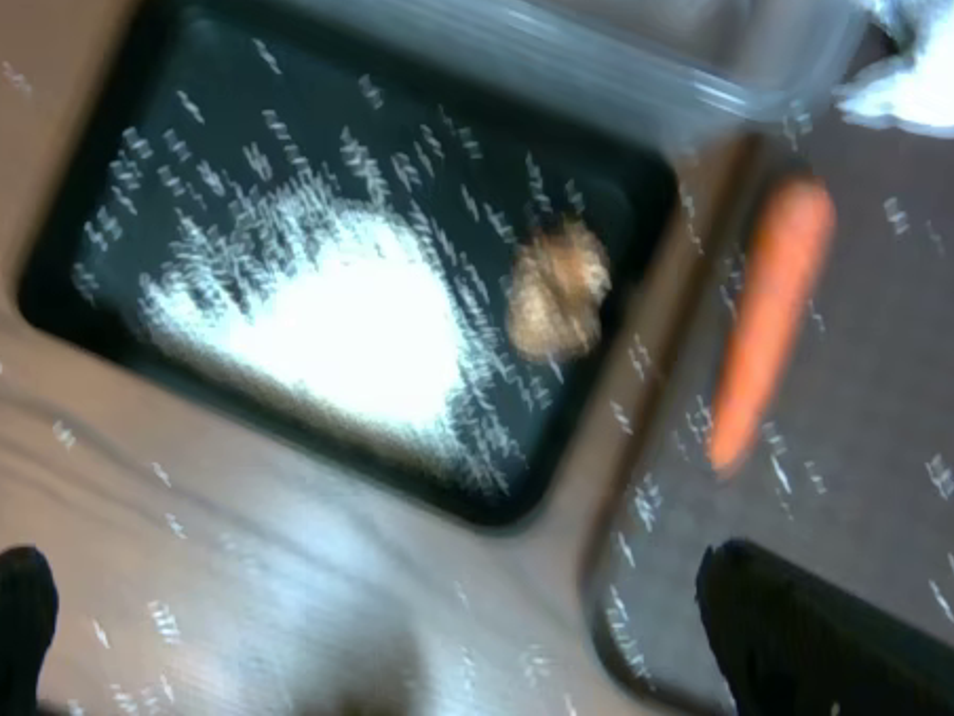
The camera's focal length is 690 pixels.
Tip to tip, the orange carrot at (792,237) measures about 14.1 centimetres.
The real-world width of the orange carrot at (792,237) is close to 2.7 centimetres.
